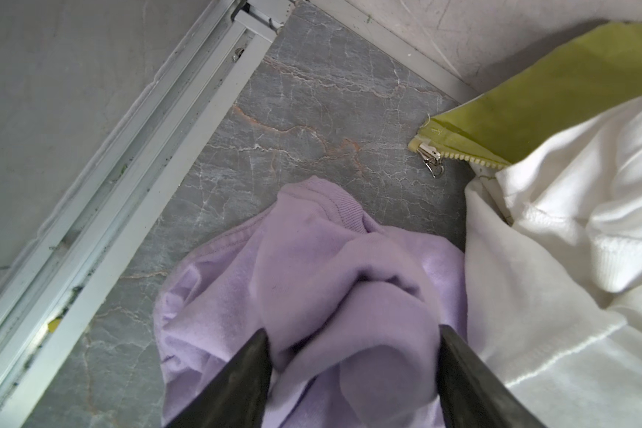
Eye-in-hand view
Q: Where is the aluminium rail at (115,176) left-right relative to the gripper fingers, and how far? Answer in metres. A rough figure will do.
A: Probably 0.18m to the left.
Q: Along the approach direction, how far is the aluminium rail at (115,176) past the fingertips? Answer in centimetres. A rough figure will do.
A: About 12cm along the axis.
